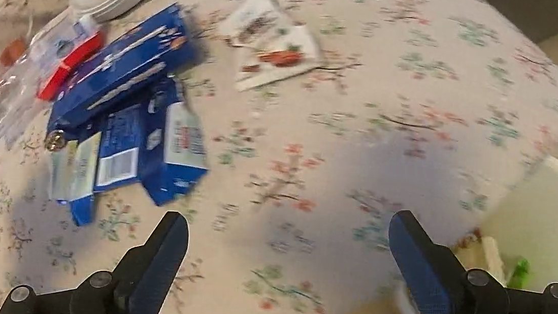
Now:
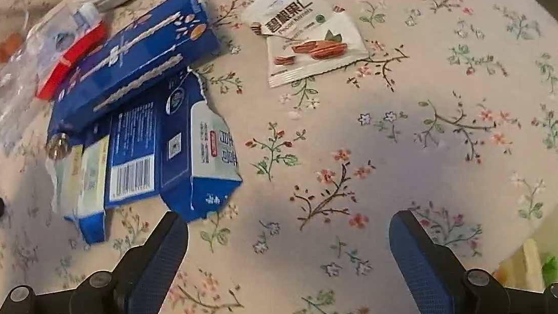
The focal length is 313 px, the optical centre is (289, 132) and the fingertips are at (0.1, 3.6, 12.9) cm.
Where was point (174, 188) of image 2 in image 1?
[151, 175]
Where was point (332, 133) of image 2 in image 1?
[287, 130]
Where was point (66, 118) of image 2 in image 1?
[64, 115]
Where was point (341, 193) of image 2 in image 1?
[291, 181]
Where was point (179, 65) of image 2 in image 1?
[162, 72]
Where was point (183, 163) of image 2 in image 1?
[159, 154]
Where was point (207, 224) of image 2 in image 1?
[177, 206]
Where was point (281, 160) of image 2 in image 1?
[242, 153]
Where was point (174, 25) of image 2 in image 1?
[159, 37]
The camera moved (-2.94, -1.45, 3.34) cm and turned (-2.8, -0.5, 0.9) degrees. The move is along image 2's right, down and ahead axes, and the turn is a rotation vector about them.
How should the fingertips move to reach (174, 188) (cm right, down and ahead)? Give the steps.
Same point in image 1: (151, 175)
Lens distortion: large, but it mostly cancels out here
With the camera's turn undone = (151, 175) rotated by (2.8, 0.5, -0.9) degrees = (156, 161)
Parallax in y = 161 - 188 = -27 px
Pixels from centre = 161 - 132 = 29 px
Depth = (focal length * move down - pixels from centre * move ahead) / parallax = (313 * (-1.45) - 29 * 3.34) / (-27) = (-453.85 - 96.86) / (-27) = -550.71 / (-27) = 20.4 cm
Right of the camera: about -7.9 cm
Down from the camera: about 3.9 cm
Offset = (right, down, depth) - fingertips = (-7.9, 3.9, 20.4) - (0.1, 3.6, 12.9) = (-8.0, 0.3, 7.5) cm
Would closing now pinch that exact spot? no
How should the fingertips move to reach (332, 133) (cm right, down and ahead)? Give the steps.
Same point in image 1: (287, 130)
Lens distortion: small
With the camera's turn undone = (287, 130) rotated by (2.8, 0.5, -0.9) degrees = (290, 115)
Parallax in x = 290 - 332 = -42 px
Pixels from centre = 290 - 289 = 1 px
Depth = (focal length * move right - pixels from centre * move ahead) / parallax = (313 * (-2.94) - 1 * 3.34) / (-42) = (-920.22 - 3.34) / (-42) = -923.56 / (-42) = 22.0 cm
Right of the camera = (x - centre x) * depth / focal length = (332 - 289) * 22.0 / 313 = 3.0 cm
Down from the camera = (y - centre y) * depth / focal length = (133 - 132) * 22.0 / 313 = 0.1 cm
Offset = (right, down, depth) - fingertips = (3.0, 0.1, 22.0) - (0.1, 3.6, 12.9) = (2.9, -3.5, 9.1) cm
Would closing now pinch that exact spot? no
